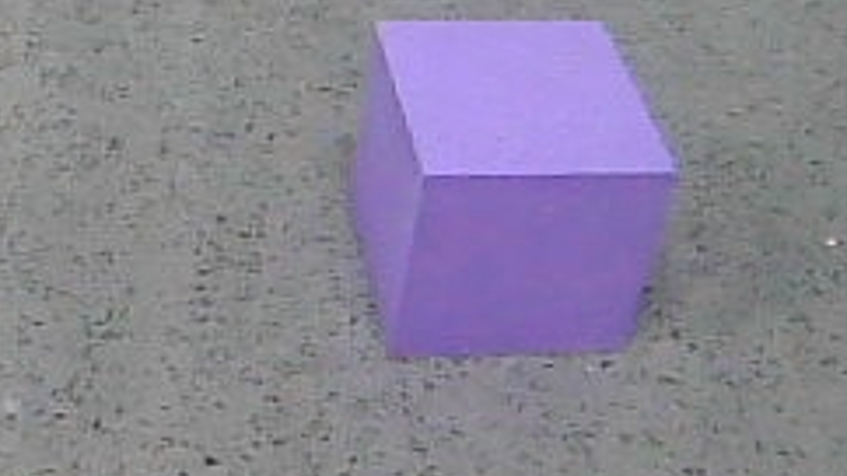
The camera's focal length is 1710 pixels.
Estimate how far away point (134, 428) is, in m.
0.397
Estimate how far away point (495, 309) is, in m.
0.415
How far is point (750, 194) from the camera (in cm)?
48.4
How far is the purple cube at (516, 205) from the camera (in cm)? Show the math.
Physical size ≈ 8.2 cm
Edges: (516, 22), (516, 351)
Apparent size = 351 - 22 = 329 px
Distance = focal length · physical size / apparent size = 1710 · 8.2 / 329 = 42.6 cm
